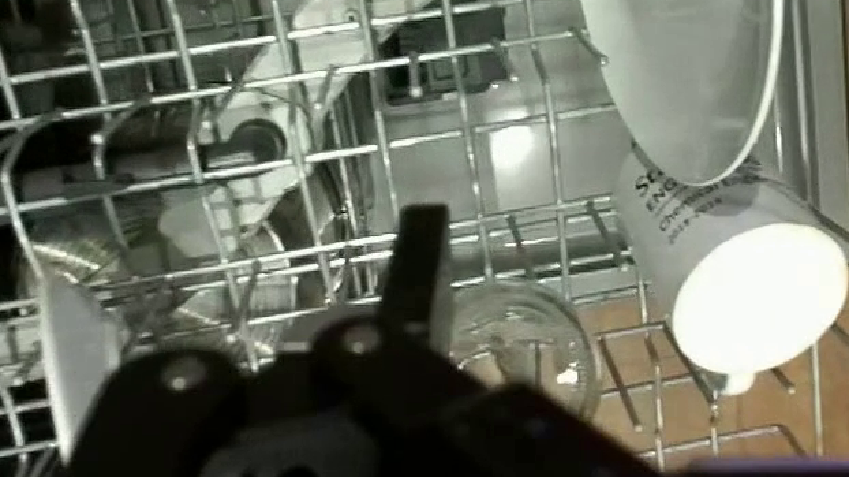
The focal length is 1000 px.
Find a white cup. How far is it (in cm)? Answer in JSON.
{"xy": [737, 254], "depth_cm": 41.4}
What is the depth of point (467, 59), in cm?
50.3
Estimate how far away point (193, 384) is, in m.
0.104
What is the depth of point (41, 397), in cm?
51.9
